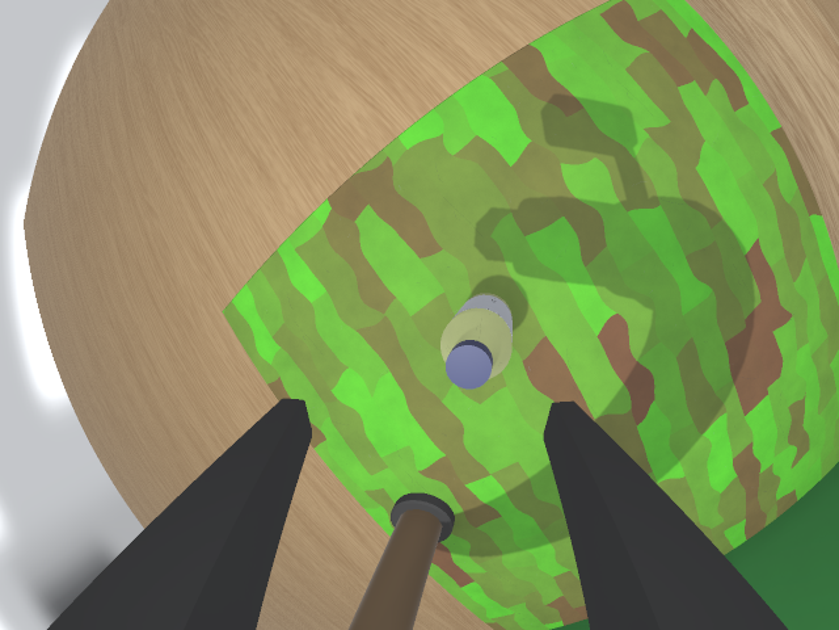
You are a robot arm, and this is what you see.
To center the surface at x=450, y=469 on the gripper's axis, what sideways and vertical motion is required (m)? No need to be exact. Shift 0.03m right and 0.28m down.
the bottle less than 0.25m from the end effector fingertips yes
Quick one: fingertip distance to the surface at x=660, y=394 (m)? No need to be exact. approx 0.36m
How far is it from the fingertips to the surface at x=391, y=364 (m)? No need to be exact. Something like 0.30m.
What's the forward offset of the surface at x=450, y=469 from the fingertips along the tool axis (m)? No need to be exact. Around 0.21m to go.
